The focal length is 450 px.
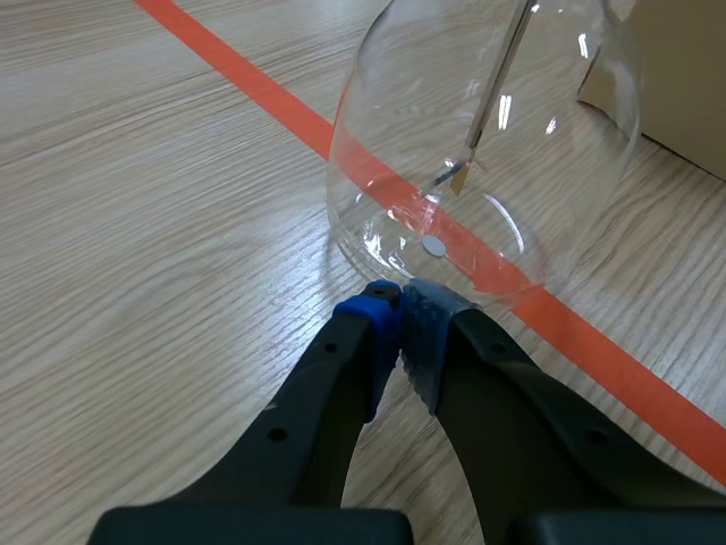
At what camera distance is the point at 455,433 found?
0.105 meters

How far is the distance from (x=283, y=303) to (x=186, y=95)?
13.7 centimetres

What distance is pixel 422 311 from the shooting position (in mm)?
114

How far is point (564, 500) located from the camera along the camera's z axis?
6.6 cm

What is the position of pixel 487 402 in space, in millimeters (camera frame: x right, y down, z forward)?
(24, 24, 88)

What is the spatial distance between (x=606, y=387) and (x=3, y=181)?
0.247 metres

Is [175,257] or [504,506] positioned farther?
[175,257]

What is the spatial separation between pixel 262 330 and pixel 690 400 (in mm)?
152

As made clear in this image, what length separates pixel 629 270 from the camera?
0.189 meters

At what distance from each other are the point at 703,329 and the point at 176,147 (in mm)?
237

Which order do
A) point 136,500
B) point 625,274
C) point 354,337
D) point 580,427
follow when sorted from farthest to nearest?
point 625,274
point 136,500
point 354,337
point 580,427

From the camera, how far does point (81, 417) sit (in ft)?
0.430

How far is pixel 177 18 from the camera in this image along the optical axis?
271 millimetres

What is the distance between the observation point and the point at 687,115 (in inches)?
9.10

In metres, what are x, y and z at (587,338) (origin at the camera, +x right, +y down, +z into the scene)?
(0.082, 0.021, 0.166)

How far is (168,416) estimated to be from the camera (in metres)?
0.134

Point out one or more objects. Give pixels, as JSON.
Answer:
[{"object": "flask", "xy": [488, 136]}]

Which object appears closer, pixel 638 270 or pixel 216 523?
pixel 216 523
